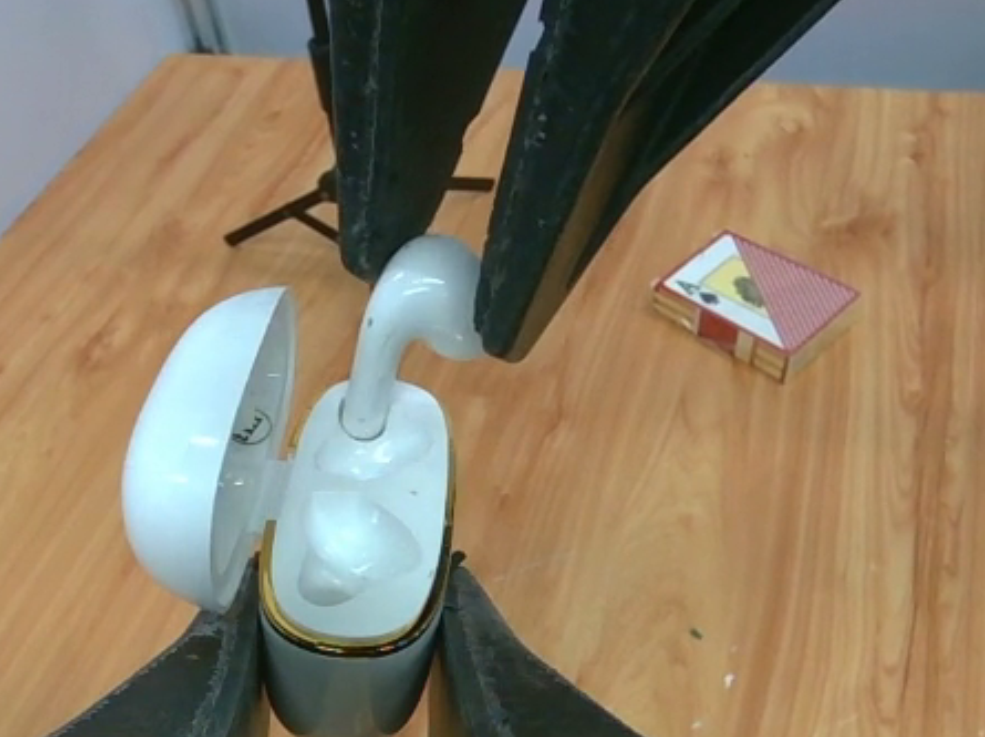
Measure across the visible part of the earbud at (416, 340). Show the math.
True size ≈ 1.6 cm
Edges: (361, 327), (477, 356)
Size in pixels = √((477 − 361)² + (356 − 327)²) = 120 px
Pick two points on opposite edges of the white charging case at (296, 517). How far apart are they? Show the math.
True size ≈ 4.1 cm
Edges: (144, 408), (437, 618)
Size in pixels = √((437 − 144)² + (618 − 408)²) = 360 px
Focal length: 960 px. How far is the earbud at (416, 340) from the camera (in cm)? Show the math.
Distance = focal length × true size ÷ size in pixels = 960 × 1.6 ÷ 120 = 12.8 cm
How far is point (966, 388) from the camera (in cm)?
49.3
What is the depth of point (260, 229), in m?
0.660
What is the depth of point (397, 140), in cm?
11.3
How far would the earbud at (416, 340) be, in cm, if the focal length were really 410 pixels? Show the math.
Distance = focal length × true size ÷ size in pixels = 410 × 1.6 ÷ 120 = 5.5 cm
